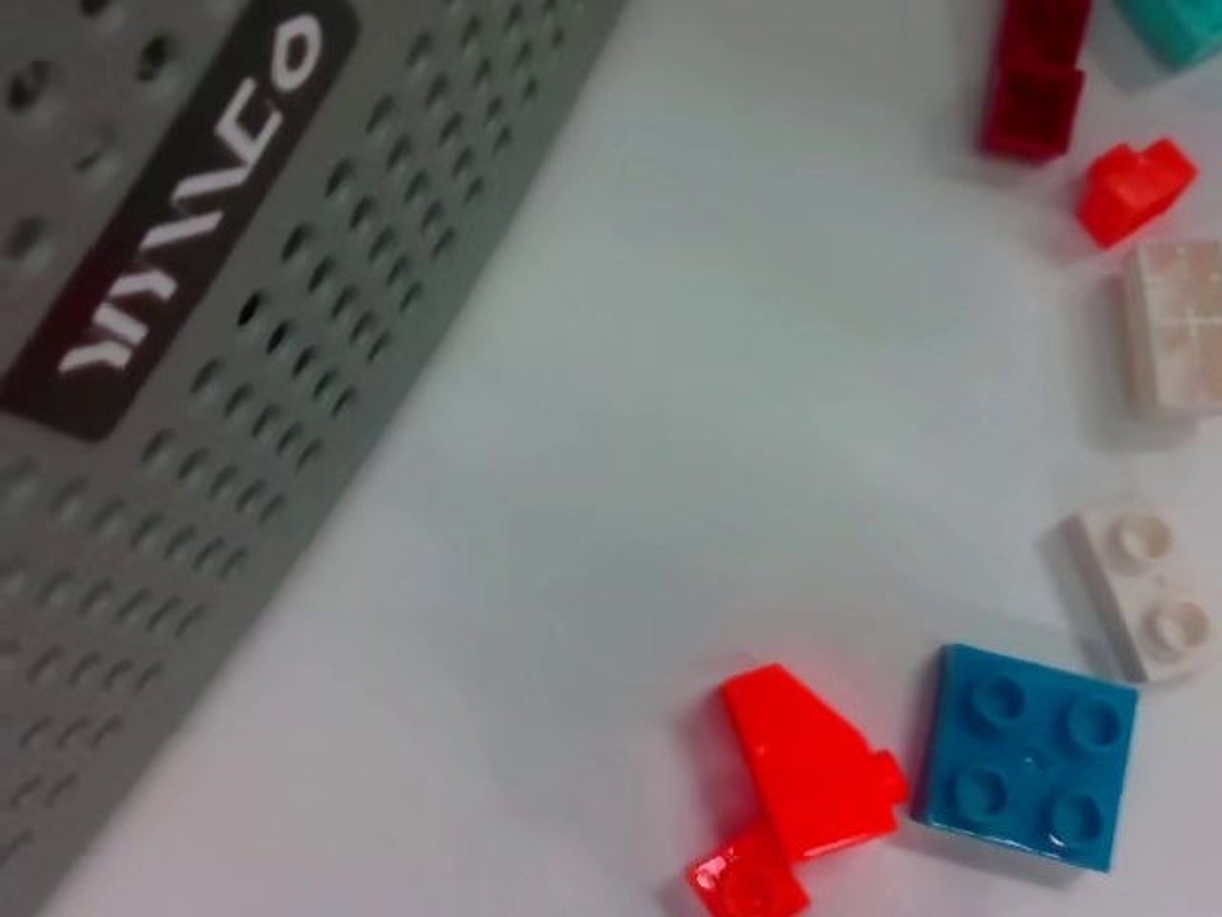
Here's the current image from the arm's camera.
[request] Looking at the blue block at <1028, 744>, how wide is it? Tell me briefly.
[reply] Close to 0.031 meters.
[request] Give me the range from the camera to the red block at <1135, 190>. Tell me briefly.
[reply] Depth: 0.218 meters.
